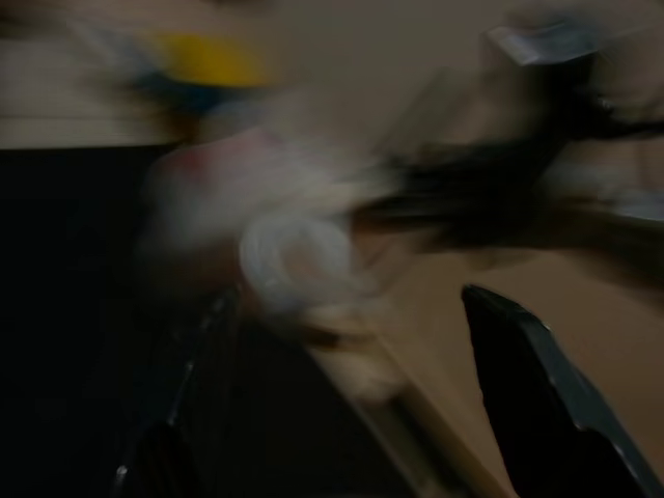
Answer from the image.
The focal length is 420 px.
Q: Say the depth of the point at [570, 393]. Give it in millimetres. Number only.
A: 69
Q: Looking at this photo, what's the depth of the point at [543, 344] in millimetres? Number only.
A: 78
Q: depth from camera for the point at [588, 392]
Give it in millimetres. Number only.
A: 70
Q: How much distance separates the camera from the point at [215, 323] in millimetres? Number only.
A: 87
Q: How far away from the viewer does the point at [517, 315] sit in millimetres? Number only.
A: 87
